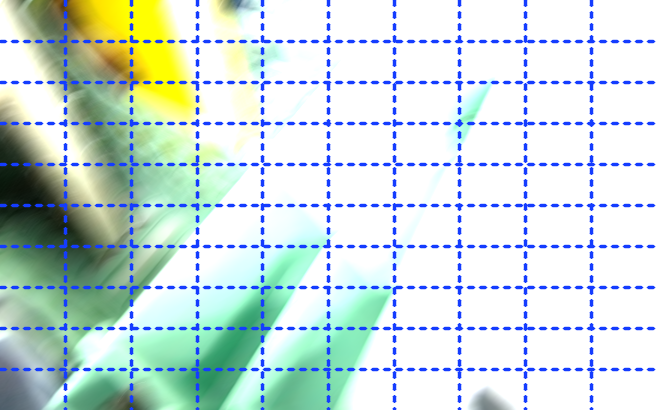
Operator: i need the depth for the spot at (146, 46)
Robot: Depth: 7.3in.
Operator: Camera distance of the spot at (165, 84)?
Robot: 7.8in.
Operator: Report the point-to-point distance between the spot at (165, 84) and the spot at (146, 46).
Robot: About 0.8in, straight-line.
